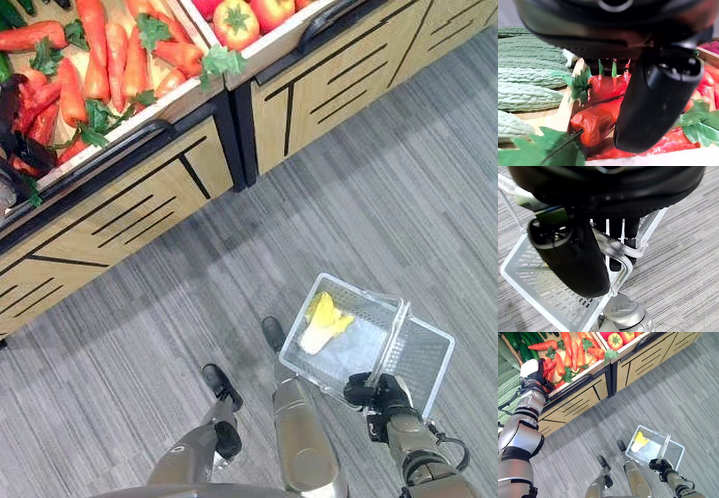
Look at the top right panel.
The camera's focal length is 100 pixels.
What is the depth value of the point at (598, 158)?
9.4 cm
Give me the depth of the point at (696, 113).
12.6 cm
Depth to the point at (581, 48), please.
6.4 cm
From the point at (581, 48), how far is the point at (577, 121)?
6.2 cm
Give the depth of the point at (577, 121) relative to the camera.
9.2 cm
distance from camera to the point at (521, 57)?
23.7 cm
